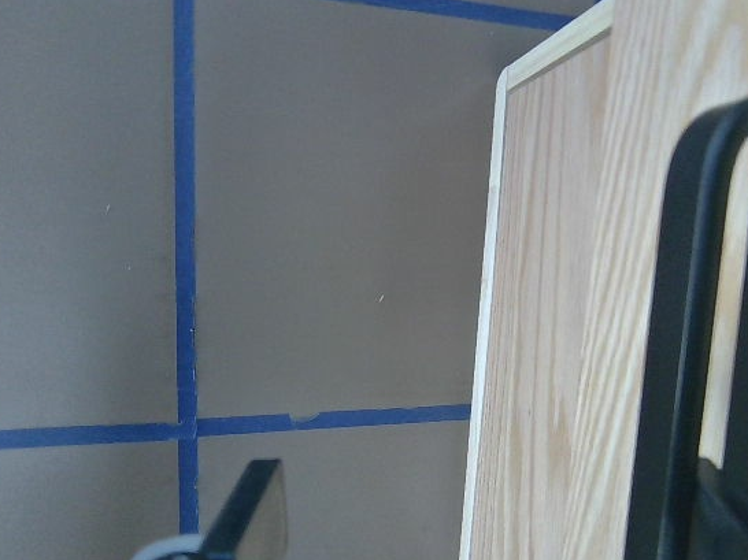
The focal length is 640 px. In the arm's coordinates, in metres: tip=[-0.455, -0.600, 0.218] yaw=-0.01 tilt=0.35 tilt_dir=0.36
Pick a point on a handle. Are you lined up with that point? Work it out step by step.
Handle: at (665, 337)
Going straight down, the gripper lands at: (337, 361)
Gap right in the image ≈ 0.030 m
Gap up in the image ≈ 0.037 m
Image right, in the arm's axes = (cos(yaw), sin(yaw)) = (cos(-0.01), sin(-0.01)) = (1.000, -0.010)
Image up, in the arm's axes = (-sin(yaw), cos(yaw)) = (0.010, 1.000)
Move = gap right · image right + gap up · image up = 0.030 · (1.000, -0.010) + 0.037 · (0.010, 1.000) = (0.030, 0.037) m
Target = tip + move = (-0.455, -0.600) + (0.030, 0.037) = (-0.425, -0.563) m
Length of the move = √(0.030² + 0.037²) = 0.048 m
Lined up (within 0.02 m)? 0.048 ≥ 0.02, so no
